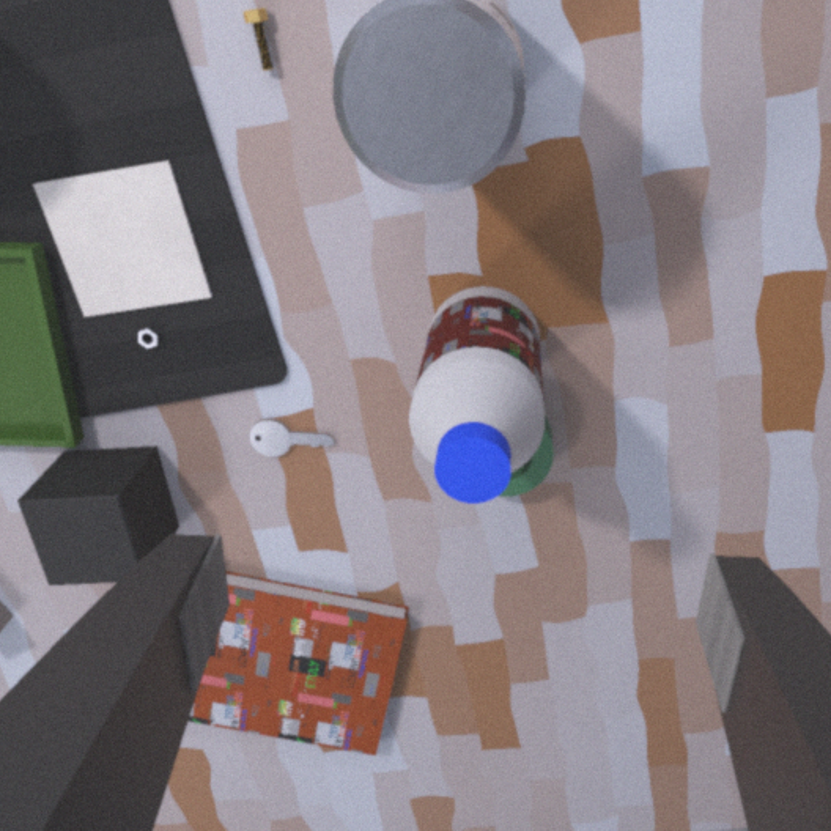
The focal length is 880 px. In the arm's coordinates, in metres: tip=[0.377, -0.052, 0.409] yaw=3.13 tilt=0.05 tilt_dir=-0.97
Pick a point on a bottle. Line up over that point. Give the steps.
Bottle: at (479, 392)
Going straight down, the gripper lands at: (498, 182)
Error right in the image ≈ -0.002 m
Error up in the image ≈ -0.062 m
Image right, in the arm's axes = (cos(yaw), sin(yaw)) = (cos(3.13), sin(3.13)) = (-1.000, 0.012)
Image up, in the arm's axes = (-sin(yaw), cos(yaw)) = (-0.012, -1.000)
Move = error right × image right + error up × image up = -0.002 × (-1.000, 0.012) + (-0.062) × (-0.012, -1.000) = (0.003, 0.062) m
Target = tip + move = (0.377, -0.052) + (0.003, 0.062) = (0.380, 0.010) m
Length of the move = √(0.003² + 0.062²) = 0.062 m
Lined up before the move (within 0.02 m)? 0.062 ≥ 0.02, so no
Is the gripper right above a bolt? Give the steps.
Bolt: at (260, 35)
Going straight down, the gripper lands at: (498, 182)
Error right in the image ≈ -0.111 m
Error up in the image ≈ 0.062 m
Image right, in the arm's axes = (cos(yaw), sin(yaw)) = (cos(3.13), sin(3.13)) = (-1.000, 0.012)
Image up, in the arm's axes = (-sin(yaw), cos(yaw)) = (-0.012, -1.000)
Move = error right × image right + error up × image up = -0.111 × (-1.000, 0.012) + 0.062 × (-0.012, -1.000) = (0.110, -0.063) m
Target = tip + move = (0.377, -0.052) + (0.110, -0.063) = (0.487, -0.115) m
Length of the move = √(0.110² + (-0.063)²) = 0.127 m
Lined up (within 0.02 m)? 0.127 ≥ 0.02, so no
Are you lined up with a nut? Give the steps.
Nut: at (145, 340)
Going straight down, the gripper lands at: (498, 182)
Error right in the image ≈ -0.183 m
Error up in the image ≈ -0.091 m
Image right, in the arm's axes = (cos(yaw), sin(yaw)) = (cos(3.13), sin(3.13)) = (-1.000, 0.012)
Image up, in the arm's axes = (-sin(yaw), cos(yaw)) = (-0.012, -1.000)
Move = error right × image right + error up × image up = -0.183 × (-1.000, 0.012) + (-0.091) × (-0.012, -1.000) = (0.184, 0.089) m
Target = tip + move = (0.377, -0.052) + (0.184, 0.089) = (0.561, 0.037) m
Length of the move = √(0.184² + 0.089²) = 0.204 m
Lined up (within 0.02 m)? 0.204 ≥ 0.02, so no
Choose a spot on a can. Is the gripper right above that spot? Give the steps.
Can: at (432, 88)
Going straight down, the gripper lands at: (498, 182)
Error right in the image ≈ -0.023 m
Error up in the image ≈ 0.056 m
Image right, in the arm's axes = (cos(yaw), sin(yaw)) = (cos(3.13), sin(3.13)) = (-1.000, 0.012)
Image up, in the arm's axes = (-sin(yaw), cos(yaw)) = (-0.012, -1.000)
Move = error right × image right + error up × image up = -0.023 × (-1.000, 0.012) + 0.056 × (-0.012, -1.000) = (0.022, -0.056) m
Target = tip + move = (0.377, -0.052) + (0.022, -0.056) = (0.399, -0.108) m
Length of the move = √(0.022² + (-0.056)²) = 0.060 m
Lined up (within 0.02 m)? 0.060 ≥ 0.02, so no
